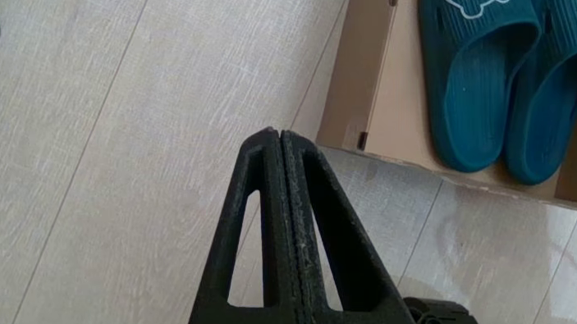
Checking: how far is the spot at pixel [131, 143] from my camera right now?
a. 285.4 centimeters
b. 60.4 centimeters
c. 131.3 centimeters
b
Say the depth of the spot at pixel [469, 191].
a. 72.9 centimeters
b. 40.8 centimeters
a
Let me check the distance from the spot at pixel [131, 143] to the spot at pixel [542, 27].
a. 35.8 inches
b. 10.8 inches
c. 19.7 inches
c
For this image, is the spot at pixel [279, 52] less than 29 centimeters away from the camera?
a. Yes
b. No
b
